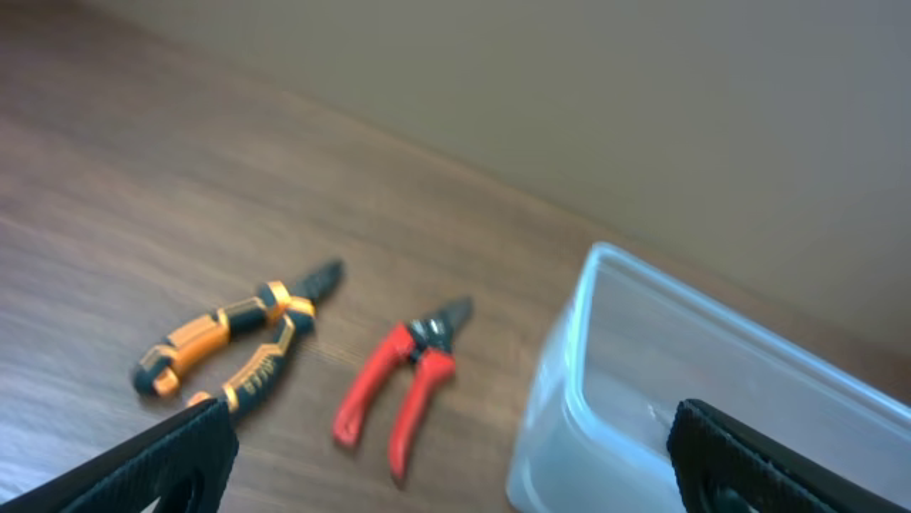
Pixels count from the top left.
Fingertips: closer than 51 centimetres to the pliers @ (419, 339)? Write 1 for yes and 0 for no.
1

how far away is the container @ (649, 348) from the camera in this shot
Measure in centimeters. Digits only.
36

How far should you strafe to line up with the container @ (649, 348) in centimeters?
right by 15

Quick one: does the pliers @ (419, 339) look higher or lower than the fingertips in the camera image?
higher

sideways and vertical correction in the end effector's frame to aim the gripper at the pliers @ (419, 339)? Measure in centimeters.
left by 3 / down by 12

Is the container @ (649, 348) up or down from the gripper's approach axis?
down

